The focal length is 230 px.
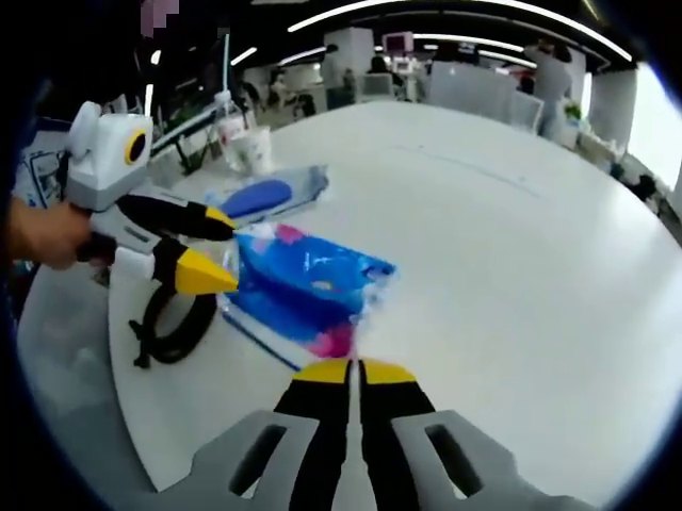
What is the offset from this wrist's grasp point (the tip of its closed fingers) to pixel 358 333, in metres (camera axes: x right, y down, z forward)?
(-0.006, -0.003, 0.025)

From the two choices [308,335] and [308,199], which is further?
[308,199]

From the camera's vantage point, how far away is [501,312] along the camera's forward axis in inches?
5.73

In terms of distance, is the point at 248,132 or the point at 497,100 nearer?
the point at 248,132

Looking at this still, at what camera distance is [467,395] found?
111 mm

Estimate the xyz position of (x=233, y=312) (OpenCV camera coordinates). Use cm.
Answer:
(-10.2, 4.6, 17.4)

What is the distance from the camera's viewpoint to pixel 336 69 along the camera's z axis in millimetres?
2436

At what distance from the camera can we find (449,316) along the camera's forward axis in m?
0.152

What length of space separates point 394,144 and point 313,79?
15.753 ft

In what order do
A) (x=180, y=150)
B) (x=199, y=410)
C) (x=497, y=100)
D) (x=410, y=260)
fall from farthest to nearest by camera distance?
(x=180, y=150) → (x=497, y=100) → (x=410, y=260) → (x=199, y=410)

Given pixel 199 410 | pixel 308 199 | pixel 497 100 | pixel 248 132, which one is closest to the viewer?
pixel 199 410

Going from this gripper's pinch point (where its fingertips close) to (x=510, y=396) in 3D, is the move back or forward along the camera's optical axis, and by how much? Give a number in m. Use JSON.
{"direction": "back", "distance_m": 0.026}

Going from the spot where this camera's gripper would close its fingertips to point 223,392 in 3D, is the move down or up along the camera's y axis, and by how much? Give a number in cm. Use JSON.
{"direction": "down", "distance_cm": 4.3}

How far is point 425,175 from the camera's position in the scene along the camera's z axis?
29.9cm

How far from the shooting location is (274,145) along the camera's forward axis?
499 mm

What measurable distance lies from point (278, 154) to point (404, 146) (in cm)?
26.3

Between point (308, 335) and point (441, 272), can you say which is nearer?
point (308, 335)

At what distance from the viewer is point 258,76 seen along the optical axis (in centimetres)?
356.8

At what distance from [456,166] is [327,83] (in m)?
3.492

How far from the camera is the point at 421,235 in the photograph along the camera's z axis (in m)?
0.213

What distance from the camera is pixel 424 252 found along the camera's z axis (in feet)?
0.647

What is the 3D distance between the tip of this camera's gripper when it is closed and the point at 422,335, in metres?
0.042

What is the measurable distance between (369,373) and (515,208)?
27.7 centimetres

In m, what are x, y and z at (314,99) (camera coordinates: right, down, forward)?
(-0.675, -2.985, 3.417)

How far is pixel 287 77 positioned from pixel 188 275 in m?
5.232

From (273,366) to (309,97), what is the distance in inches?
180.35

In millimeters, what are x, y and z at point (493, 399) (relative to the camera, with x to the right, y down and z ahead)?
(93, 92, 104)
